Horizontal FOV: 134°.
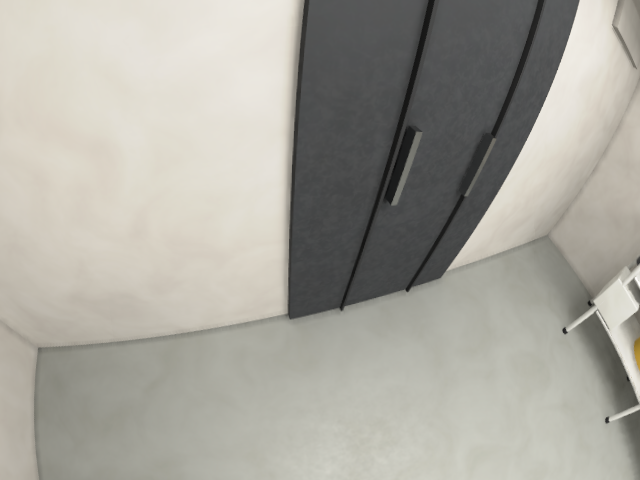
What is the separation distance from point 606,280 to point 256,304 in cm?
379.2

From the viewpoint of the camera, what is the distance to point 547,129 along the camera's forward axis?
3.977 ft

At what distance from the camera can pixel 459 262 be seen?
2.18 meters

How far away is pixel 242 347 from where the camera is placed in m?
1.61

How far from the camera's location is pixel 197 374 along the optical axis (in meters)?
1.44

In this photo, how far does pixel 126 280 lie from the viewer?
3.560 ft

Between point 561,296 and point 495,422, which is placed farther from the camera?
point 561,296

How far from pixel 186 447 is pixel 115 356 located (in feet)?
2.60

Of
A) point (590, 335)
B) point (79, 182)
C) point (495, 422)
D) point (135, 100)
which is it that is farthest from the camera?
point (590, 335)

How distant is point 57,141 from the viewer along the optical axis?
0.53m

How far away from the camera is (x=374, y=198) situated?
114.7 centimetres

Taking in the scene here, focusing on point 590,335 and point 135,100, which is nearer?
point 135,100

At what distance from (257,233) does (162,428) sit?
4.371 ft

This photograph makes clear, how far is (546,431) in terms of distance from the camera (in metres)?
1.22

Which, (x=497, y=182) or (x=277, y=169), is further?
(x=497, y=182)

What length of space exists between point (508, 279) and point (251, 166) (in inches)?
99.82

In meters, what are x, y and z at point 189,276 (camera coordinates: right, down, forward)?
(-0.634, 0.177, 1.216)

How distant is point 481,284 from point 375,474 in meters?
1.78

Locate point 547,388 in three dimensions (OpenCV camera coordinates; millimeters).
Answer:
(1884, 1230, 1463)

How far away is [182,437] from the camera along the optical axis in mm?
1158

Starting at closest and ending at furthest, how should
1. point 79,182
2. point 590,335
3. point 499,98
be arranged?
point 79,182 < point 499,98 < point 590,335

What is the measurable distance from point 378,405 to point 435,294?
1006mm

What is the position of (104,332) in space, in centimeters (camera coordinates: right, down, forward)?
(-142.3, 61.1, 133.8)
